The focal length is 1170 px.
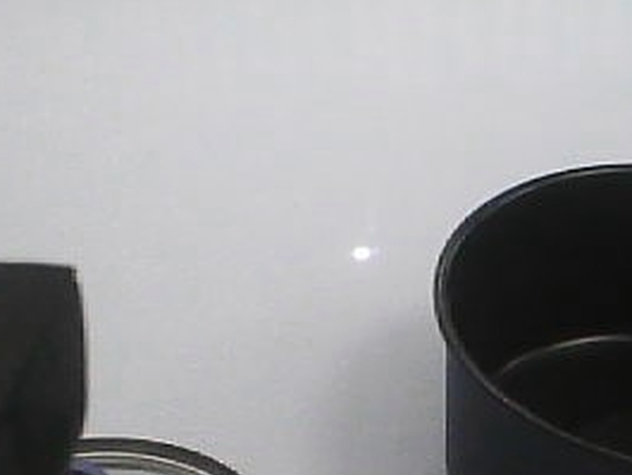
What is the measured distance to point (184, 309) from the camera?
551mm

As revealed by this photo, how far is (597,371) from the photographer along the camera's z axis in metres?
0.50

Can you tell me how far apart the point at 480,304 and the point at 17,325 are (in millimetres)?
381

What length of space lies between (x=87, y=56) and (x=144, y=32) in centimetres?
4.5

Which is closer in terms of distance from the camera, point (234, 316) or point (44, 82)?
point (234, 316)

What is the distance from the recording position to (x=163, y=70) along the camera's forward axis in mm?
749

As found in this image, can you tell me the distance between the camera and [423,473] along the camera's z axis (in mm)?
462

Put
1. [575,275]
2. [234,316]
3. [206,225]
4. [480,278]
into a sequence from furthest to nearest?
[206,225] → [234,316] → [575,275] → [480,278]

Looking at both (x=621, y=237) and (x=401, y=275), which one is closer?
(x=621, y=237)

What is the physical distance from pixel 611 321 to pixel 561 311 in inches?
0.97

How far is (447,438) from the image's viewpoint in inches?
17.35

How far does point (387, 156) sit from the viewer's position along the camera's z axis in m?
0.66

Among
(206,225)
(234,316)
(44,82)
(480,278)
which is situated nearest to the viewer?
(480,278)

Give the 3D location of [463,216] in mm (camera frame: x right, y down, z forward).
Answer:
(76, -11, 603)

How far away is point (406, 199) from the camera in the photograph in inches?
24.35

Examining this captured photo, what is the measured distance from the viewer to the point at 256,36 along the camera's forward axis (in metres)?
0.79

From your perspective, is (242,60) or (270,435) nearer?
(270,435)

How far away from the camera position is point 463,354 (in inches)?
14.93

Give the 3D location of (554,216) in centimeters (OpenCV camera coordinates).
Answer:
(9.7, -0.8, 47.1)

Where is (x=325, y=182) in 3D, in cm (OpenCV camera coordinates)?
(0.5, -2.9, 63.5)

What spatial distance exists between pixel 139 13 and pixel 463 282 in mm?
455

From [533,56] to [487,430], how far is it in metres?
0.42

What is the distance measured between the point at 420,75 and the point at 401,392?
29.1 centimetres
